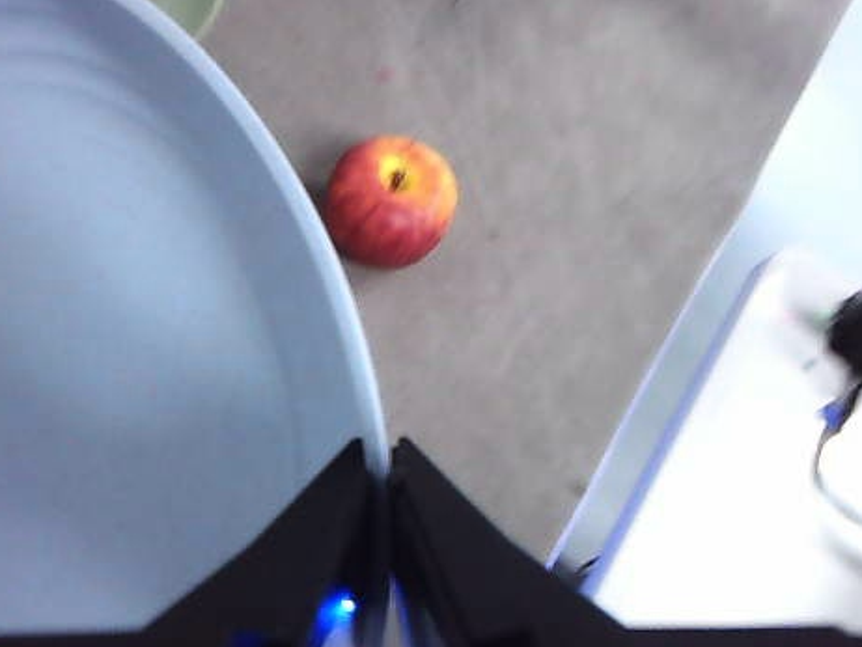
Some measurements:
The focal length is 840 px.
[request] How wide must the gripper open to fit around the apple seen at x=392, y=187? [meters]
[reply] Roughly 0.072m.
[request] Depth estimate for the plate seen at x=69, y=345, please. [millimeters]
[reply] Roughly 167mm.
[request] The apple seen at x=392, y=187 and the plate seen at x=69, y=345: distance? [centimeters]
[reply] Roughly 31.3cm.
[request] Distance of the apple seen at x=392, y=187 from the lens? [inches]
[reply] Roughly 18.3in.
